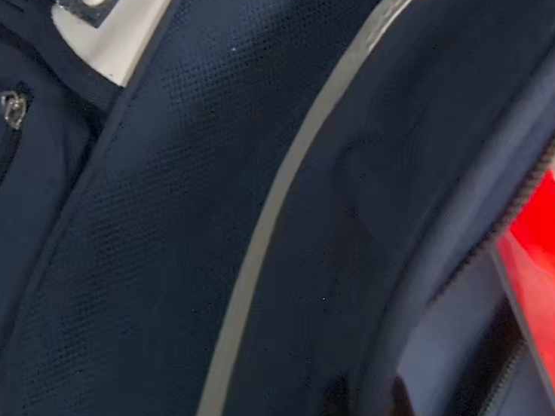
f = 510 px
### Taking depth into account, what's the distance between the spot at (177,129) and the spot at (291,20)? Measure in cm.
5.4

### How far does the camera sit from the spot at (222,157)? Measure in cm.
18.0

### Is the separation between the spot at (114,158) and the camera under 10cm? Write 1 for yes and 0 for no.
0

